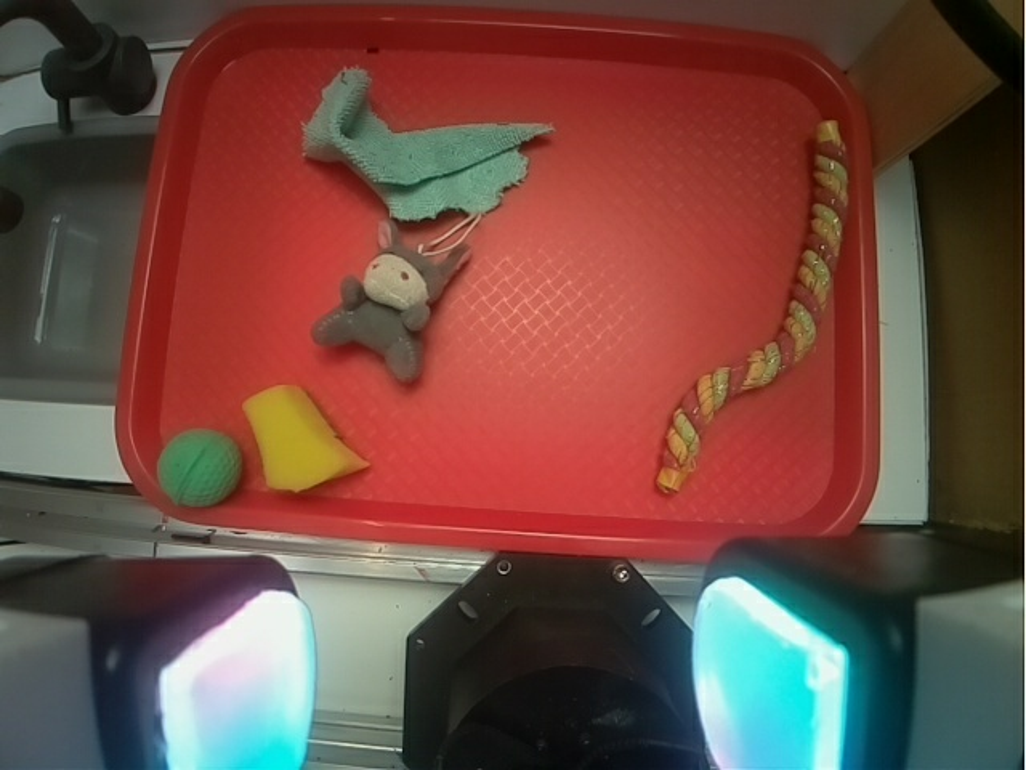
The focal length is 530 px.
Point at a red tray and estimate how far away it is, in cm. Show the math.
Location: (513, 506)
Opposite edges: (138, 256), (874, 304)
Size in pixels = √((874 − 138)² + (304 − 256)²) = 738 px
Real size ≈ 40.7 cm
Depth = focal length × real size / size in pixels = 530 × 40.7 / 738 = 29.2 cm
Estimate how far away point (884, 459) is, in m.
0.287
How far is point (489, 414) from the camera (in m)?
0.289
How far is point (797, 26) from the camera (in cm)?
28.3
